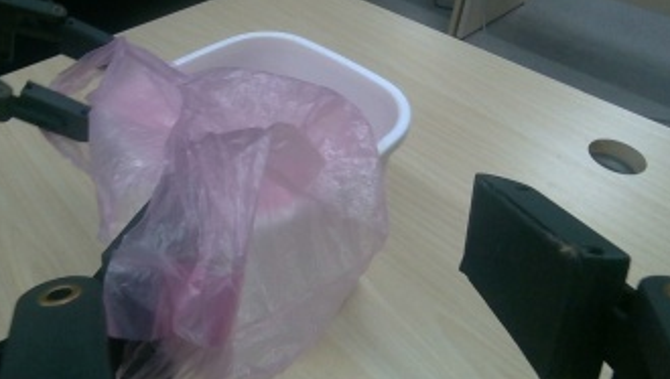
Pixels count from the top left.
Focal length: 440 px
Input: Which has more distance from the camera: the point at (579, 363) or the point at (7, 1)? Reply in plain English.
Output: The point at (7, 1), it's more distant.
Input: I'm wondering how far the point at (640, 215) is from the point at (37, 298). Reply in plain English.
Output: roughly 44.8 cm
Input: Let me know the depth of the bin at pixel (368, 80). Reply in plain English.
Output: About 23.5 cm from the camera.
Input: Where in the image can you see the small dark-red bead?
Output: No small dark-red bead in view, so I can't say.
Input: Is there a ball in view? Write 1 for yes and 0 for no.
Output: 0
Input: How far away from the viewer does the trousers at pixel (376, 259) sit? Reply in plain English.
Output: I can't find the trousers in this picture.
